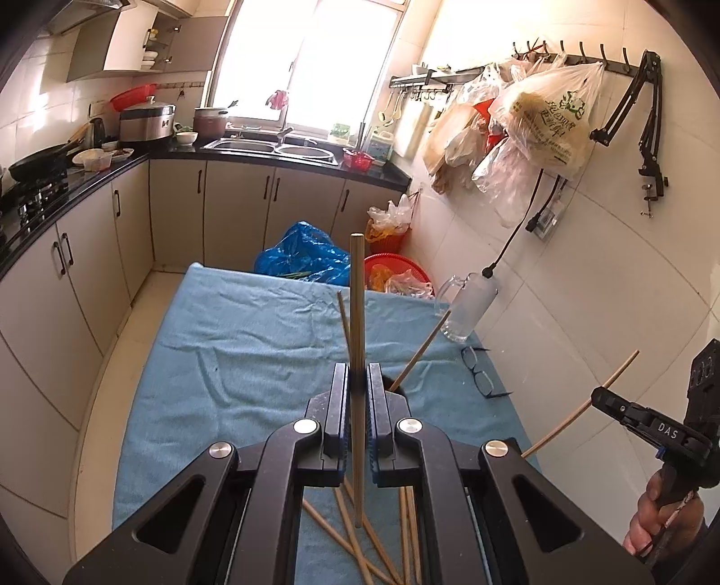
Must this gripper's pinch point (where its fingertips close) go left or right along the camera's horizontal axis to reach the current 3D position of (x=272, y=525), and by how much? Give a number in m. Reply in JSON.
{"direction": "left", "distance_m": 0.018}

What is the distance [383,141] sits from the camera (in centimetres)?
156.9

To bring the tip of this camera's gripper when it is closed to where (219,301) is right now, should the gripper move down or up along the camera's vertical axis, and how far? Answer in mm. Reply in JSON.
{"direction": "up", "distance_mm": 32}

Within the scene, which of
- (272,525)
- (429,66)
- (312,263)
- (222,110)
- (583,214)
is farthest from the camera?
(222,110)

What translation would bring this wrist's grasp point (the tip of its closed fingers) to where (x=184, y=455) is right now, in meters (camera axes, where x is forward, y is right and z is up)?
(0.134, -0.224, -0.166)

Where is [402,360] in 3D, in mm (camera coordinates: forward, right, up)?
(526, 85, -118)

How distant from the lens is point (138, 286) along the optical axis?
120.1 cm

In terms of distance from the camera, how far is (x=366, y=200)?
1.43 m

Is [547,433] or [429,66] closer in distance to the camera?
[547,433]

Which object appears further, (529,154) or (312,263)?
(312,263)

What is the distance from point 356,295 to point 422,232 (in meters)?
1.20

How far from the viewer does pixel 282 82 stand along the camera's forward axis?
1371 millimetres

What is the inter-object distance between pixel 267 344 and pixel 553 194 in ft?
2.51

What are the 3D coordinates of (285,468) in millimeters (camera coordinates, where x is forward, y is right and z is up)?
(61, -19, -44)

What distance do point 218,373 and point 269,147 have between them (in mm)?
1448

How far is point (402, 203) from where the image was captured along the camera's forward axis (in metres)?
1.21

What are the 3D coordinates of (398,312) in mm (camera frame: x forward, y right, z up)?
(642, 93, -29)

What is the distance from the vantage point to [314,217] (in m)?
1.44

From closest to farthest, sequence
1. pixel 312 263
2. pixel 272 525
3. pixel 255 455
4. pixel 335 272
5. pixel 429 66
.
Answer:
pixel 272 525, pixel 255 455, pixel 335 272, pixel 312 263, pixel 429 66

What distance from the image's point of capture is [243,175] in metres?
1.21

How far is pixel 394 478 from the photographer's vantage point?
0.07m

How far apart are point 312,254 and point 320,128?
1.25 meters

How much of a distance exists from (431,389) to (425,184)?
105.1 centimetres

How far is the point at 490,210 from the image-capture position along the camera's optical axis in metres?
0.81

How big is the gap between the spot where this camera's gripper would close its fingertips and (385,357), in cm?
39.9

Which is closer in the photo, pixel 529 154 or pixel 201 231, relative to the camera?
pixel 529 154

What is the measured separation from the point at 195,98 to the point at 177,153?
0.61 meters
